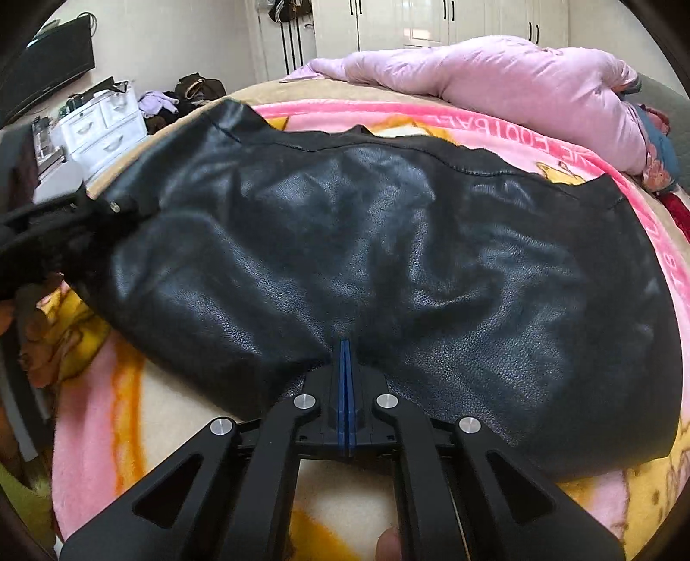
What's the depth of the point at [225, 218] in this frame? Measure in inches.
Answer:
5.7 in
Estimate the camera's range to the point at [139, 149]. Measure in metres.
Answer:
0.541 m
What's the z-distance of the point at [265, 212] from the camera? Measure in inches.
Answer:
5.8 in
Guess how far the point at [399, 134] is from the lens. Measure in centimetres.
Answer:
33.4 cm
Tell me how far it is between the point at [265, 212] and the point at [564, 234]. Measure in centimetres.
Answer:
18.5 cm
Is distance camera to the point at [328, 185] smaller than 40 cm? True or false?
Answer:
True
